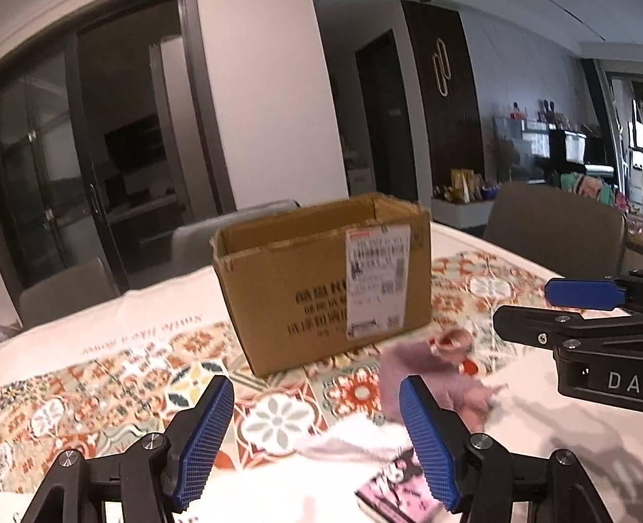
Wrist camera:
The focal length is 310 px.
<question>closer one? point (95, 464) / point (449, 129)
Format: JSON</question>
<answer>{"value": "point (95, 464)"}</answer>
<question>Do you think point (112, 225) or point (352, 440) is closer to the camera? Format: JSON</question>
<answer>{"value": "point (352, 440)"}</answer>
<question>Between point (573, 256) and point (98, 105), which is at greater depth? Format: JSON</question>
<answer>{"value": "point (98, 105)"}</answer>
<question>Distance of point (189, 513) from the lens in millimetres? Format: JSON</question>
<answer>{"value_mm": 176}</answer>
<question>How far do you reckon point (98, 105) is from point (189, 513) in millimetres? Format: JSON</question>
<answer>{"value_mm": 3960}</answer>
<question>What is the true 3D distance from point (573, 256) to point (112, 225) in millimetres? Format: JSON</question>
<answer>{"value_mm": 3753}</answer>
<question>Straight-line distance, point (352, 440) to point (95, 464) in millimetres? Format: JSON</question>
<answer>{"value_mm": 224}</answer>
